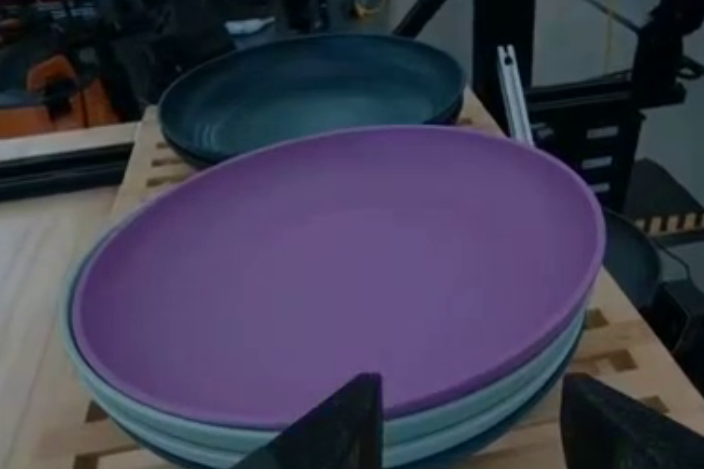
the purple plate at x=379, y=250 depth	27.4 centimeters.
the purple plate side-to-side offset from the jaws	Left by 3.2 centimeters.
